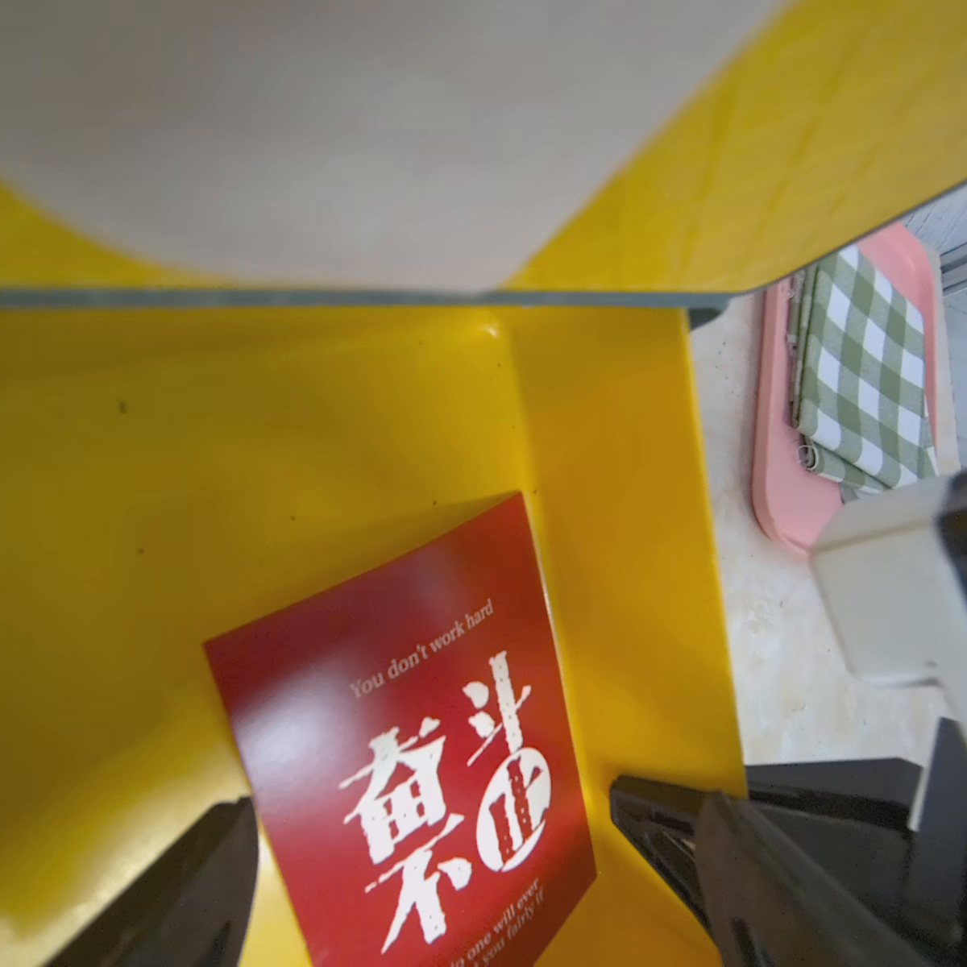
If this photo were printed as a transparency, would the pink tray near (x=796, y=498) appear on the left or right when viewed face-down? left
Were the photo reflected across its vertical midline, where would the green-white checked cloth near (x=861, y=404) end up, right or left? left
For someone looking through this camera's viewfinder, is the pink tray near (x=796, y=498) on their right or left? right
